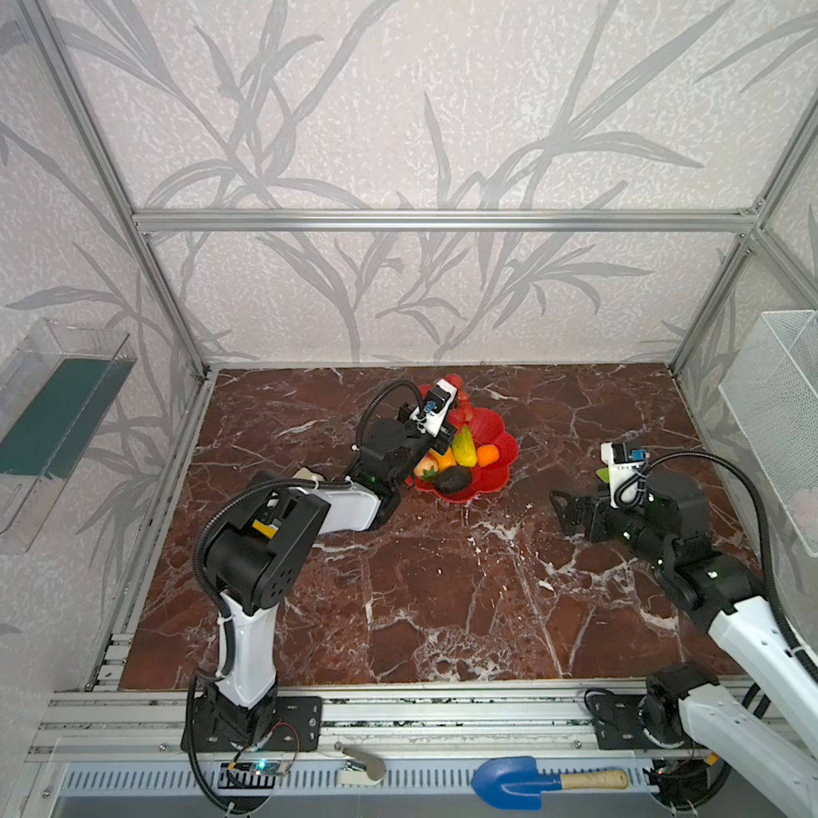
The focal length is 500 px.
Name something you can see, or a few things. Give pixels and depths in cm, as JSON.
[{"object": "green circuit board", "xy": [262, 774], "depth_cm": 72.8}, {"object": "small grey bracket", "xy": [358, 767], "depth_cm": 71.7}]
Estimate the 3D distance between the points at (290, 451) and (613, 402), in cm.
74.9
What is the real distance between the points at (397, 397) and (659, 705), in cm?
76.4
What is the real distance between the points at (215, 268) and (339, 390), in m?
0.37
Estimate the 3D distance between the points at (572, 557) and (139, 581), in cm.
79.8
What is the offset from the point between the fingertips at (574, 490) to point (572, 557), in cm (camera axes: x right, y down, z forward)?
3.6, 14.5, 12.4
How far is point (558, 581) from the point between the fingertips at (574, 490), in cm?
20.2
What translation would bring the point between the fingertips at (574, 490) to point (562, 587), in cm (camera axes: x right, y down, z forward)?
0.8, 18.8, 9.2
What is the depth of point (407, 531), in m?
0.96
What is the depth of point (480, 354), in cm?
126.2
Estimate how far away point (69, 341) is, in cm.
79.8
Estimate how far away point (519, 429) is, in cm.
111.9
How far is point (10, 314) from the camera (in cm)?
70.4
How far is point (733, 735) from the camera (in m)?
0.57
